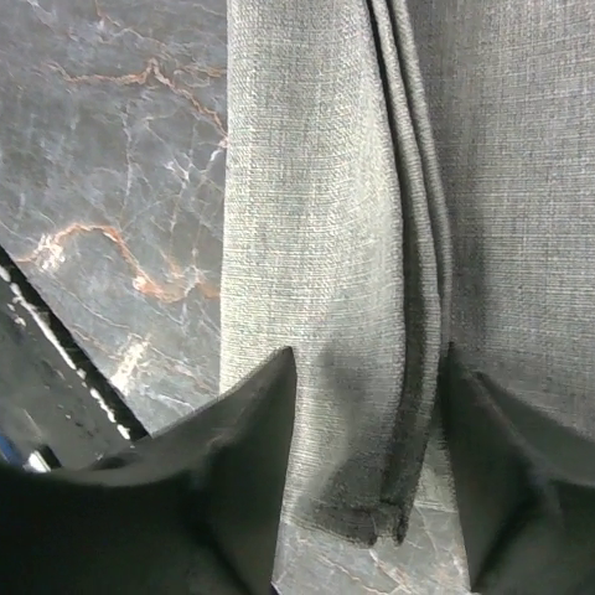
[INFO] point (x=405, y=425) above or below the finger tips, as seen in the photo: below
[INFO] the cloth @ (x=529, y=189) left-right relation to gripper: right
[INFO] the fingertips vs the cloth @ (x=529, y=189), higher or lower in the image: lower
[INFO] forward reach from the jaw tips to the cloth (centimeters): 3.4
